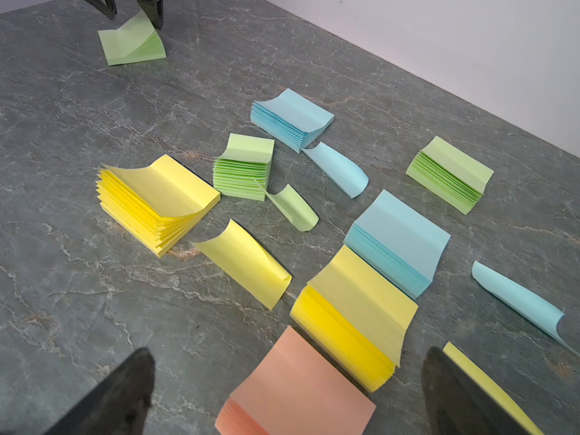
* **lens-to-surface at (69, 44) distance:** 42.0 cm.
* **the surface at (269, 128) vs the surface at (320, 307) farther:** The surface at (269, 128).
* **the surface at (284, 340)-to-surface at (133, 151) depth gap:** 9.4 cm.
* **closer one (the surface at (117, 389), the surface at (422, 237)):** The surface at (117, 389).
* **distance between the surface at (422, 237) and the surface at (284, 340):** 16.1 cm.
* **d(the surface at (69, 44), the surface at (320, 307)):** 49.2 cm.
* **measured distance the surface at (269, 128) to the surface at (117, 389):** 31.6 cm.
